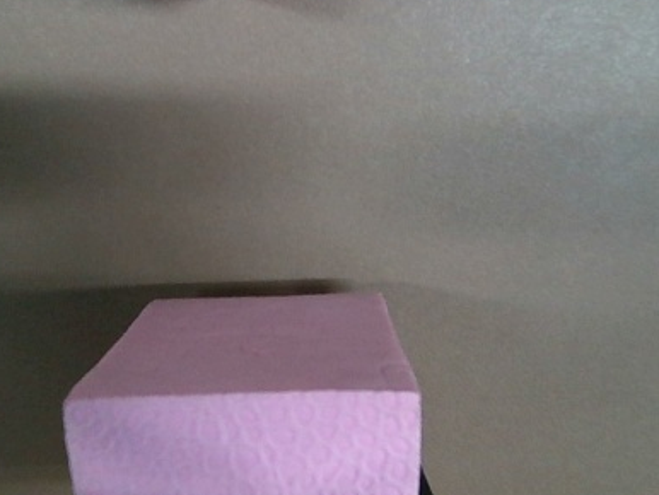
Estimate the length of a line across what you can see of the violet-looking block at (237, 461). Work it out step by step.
True size: about 5.9 cm
Endpoints: (70, 461), (419, 461)
Size in pixels = 419 - 70 = 349 px
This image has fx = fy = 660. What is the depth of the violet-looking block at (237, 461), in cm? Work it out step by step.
Distance from the camera = focal length * true size / size in pixels = 660 * 5.9 / 349 = 11.2 cm
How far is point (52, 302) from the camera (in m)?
0.19
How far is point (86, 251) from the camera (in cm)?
18.9
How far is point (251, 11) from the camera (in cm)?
17.5
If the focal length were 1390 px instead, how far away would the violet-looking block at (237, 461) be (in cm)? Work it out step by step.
Distance from the camera = focal length * true size / size in pixels = 1390 * 5.9 / 349 = 23.5 cm
